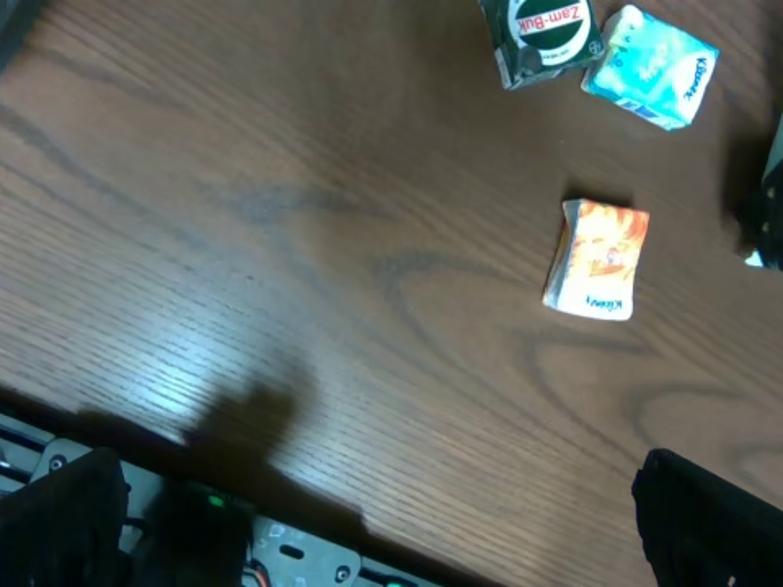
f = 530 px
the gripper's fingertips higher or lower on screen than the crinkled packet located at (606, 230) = Lower
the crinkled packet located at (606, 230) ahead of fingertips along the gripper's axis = 250 millimetres
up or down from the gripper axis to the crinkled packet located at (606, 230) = Down
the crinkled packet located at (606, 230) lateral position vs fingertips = Right 147 millimetres
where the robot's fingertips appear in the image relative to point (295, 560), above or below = Above
